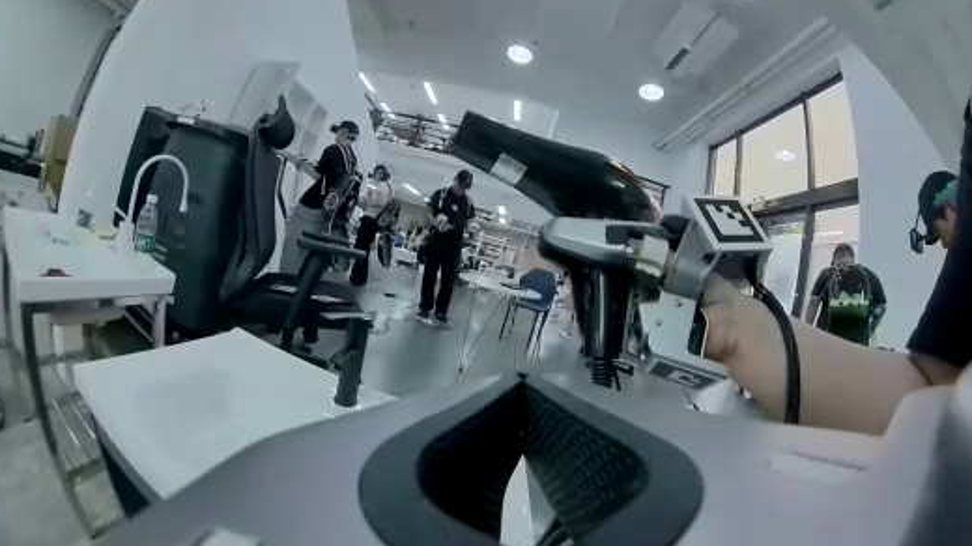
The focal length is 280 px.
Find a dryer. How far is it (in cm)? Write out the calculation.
Location: (543, 167)
Opposite edges: (542, 206), (562, 143)
Apparent size = √((562 - 542)² + (206 - 143)²) = 66 px
Actual size ≈ 6.1 cm
Distance from the camera = focal length × actual size / apparent size = 280 × 6.1 / 66 = 25.9 cm
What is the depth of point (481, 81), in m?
5.733
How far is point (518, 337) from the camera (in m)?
3.057
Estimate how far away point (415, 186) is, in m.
6.084
